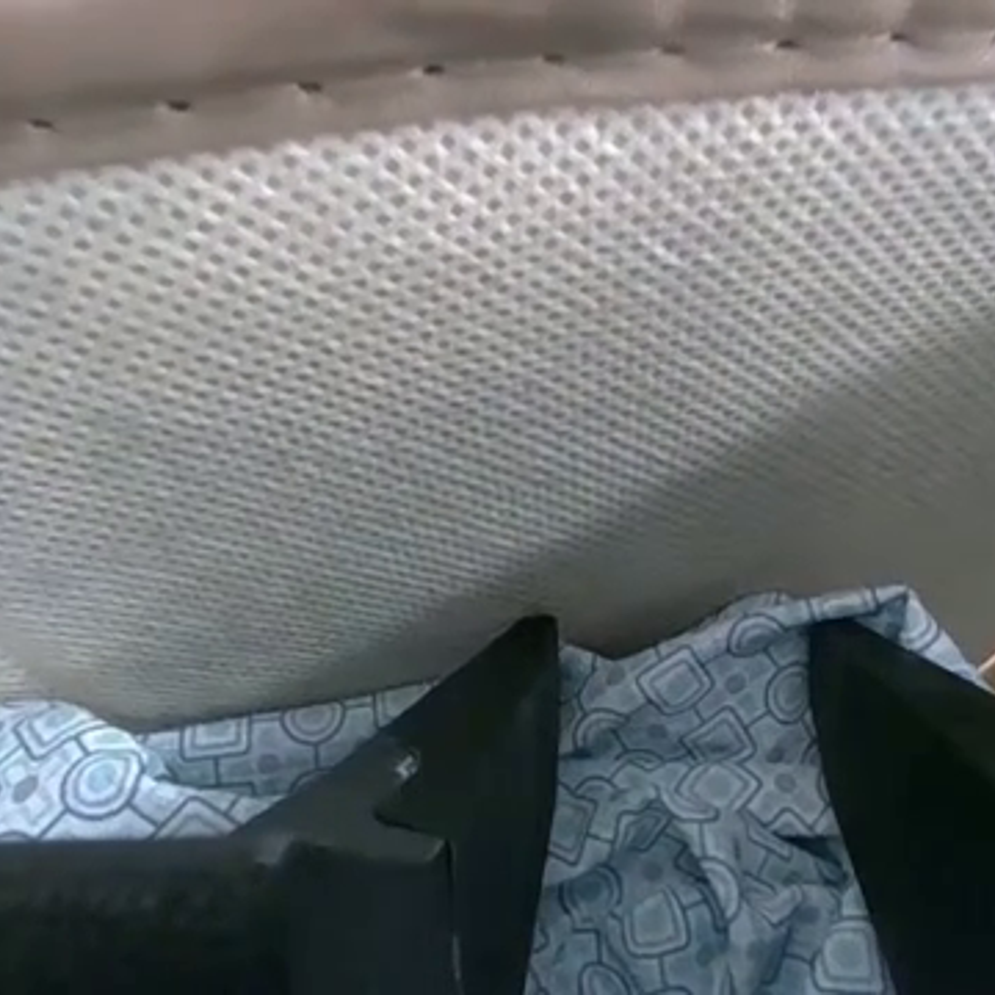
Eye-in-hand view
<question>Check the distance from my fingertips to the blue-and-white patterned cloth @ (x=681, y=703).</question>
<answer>My estimate: 0.3 in.</answer>
